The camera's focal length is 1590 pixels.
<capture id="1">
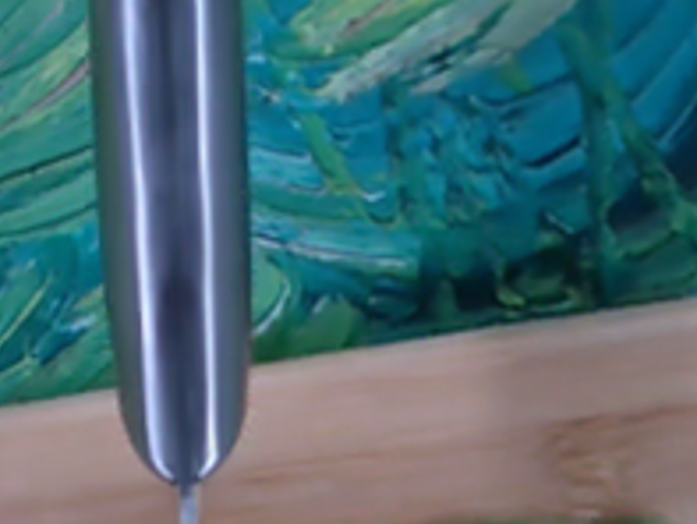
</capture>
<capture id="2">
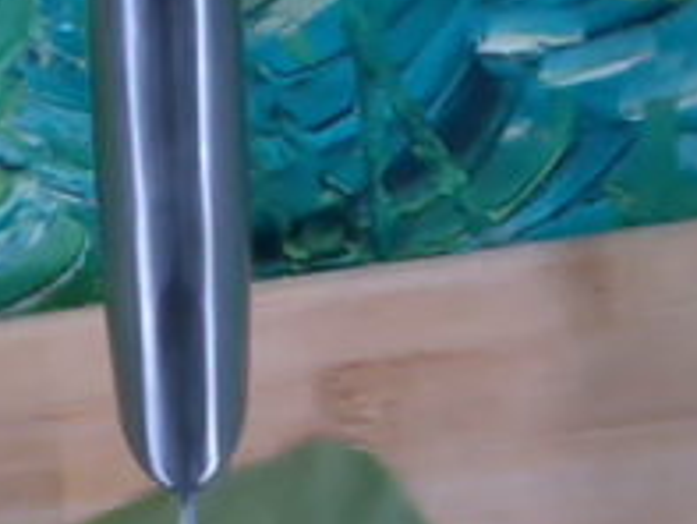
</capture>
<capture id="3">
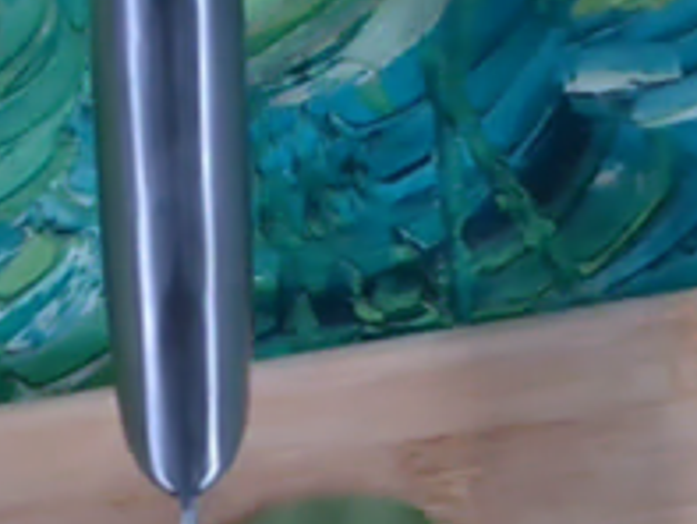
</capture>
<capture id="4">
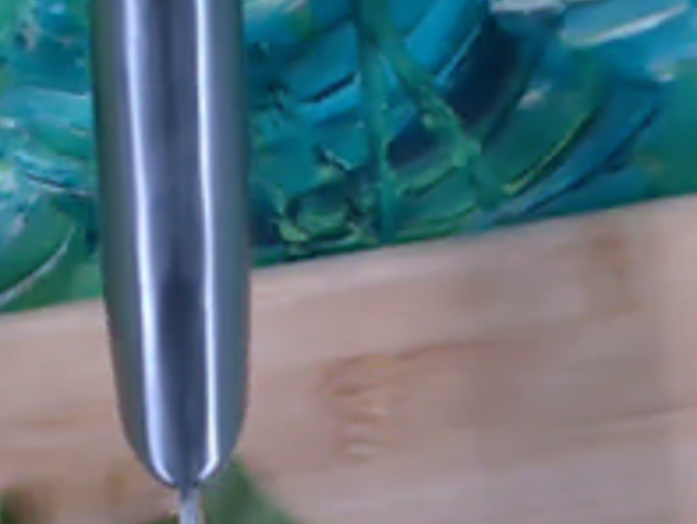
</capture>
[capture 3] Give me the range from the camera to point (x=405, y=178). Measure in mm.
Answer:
299
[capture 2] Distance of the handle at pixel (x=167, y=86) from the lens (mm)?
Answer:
131
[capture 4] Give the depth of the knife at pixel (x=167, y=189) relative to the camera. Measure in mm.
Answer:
168
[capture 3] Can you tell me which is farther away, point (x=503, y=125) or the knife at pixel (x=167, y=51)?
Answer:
point (x=503, y=125)
